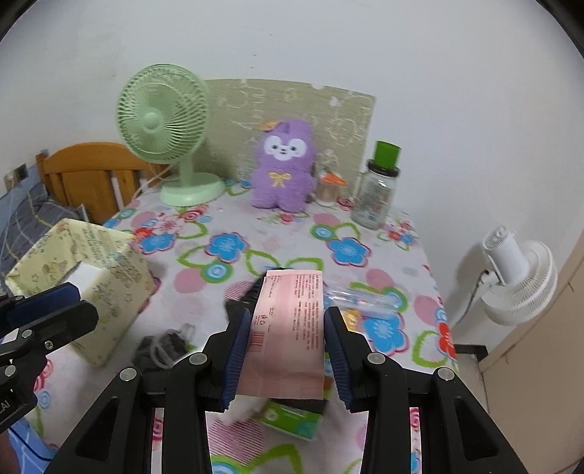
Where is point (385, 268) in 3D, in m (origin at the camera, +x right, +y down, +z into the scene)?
(0.169, 0.055, 0.404)

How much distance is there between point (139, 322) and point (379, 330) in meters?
0.328

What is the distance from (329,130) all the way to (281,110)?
0.424ft

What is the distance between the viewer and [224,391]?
6.3cm

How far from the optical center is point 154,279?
1.050 feet

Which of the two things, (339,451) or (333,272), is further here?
(333,272)

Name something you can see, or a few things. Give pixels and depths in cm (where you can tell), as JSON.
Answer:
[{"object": "clear tube", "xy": [365, 298]}, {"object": "pink paper packet", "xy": [288, 328], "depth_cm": 11.4}, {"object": "white fan", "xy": [520, 278]}, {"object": "green carton", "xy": [292, 417], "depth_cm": 17.2}, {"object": "floral table", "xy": [281, 236], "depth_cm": 44.6}]

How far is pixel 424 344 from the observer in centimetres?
27.5

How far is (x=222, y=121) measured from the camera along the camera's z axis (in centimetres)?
56.2

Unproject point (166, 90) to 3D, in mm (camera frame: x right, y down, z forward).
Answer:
(-220, -268, 321)

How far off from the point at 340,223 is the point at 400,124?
0.297 metres

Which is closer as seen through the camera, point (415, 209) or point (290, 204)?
point (290, 204)

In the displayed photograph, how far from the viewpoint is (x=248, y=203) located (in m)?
0.539

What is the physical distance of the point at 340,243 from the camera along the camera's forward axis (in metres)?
0.448

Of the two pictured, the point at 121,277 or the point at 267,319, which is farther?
the point at 121,277

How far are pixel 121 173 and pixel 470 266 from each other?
1.267 metres

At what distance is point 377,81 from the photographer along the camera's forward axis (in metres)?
0.447

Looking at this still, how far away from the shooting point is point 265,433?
0.172 metres
